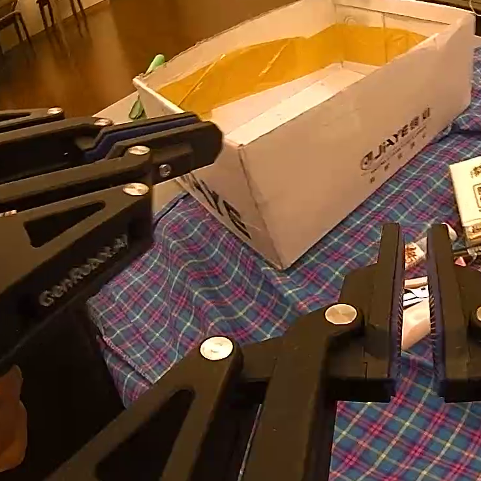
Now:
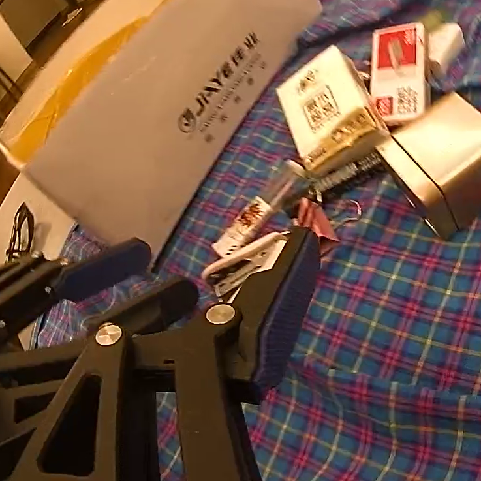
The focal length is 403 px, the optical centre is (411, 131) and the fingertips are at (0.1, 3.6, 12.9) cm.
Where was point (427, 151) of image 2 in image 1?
out of view
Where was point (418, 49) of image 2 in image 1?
out of view
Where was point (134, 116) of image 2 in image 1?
[337, 143]
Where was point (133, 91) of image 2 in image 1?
[340, 125]
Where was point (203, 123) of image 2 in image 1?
[375, 166]
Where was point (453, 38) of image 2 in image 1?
out of view
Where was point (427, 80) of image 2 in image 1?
out of view
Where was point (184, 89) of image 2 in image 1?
[374, 136]
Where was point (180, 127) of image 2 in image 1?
[361, 164]
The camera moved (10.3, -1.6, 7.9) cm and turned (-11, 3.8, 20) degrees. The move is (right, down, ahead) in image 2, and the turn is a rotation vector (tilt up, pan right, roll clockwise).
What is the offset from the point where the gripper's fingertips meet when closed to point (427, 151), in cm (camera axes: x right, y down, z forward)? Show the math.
Match in image 1: out of view, so can't triangulate
Estimated depth ~ 19.0 cm
Right of the camera = (x - centre x) * depth / focal length = (427 - 411) * 19.0 / 403 = 0.8 cm
Down from the camera = (y - centre y) * depth / focal length = (151 - 131) * 19.0 / 403 = 0.9 cm
Offset = (right, down, depth) - fingertips = (0.8, 0.9, 19.0) - (0.1, 3.6, 12.9) = (0.7, -2.7, 6.1) cm
Would closing now pinch that exact spot? no
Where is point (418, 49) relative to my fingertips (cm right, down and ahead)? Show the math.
Match in image 1: out of view, so can't triangulate
Estimated depth ~ 26.8 cm
Right of the camera = (x - centre x) * depth / focal length = (418 - 411) * 26.8 / 403 = 0.5 cm
Down from the camera = (y - centre y) * depth / focal length = (49 - 131) * 26.8 / 403 = -5.5 cm
Offset = (right, down, depth) - fingertips = (0.5, -5.5, 26.8) - (0.1, 3.6, 12.9) = (0.4, -9.1, 13.9) cm
Would closing now pinch that exact spot? no
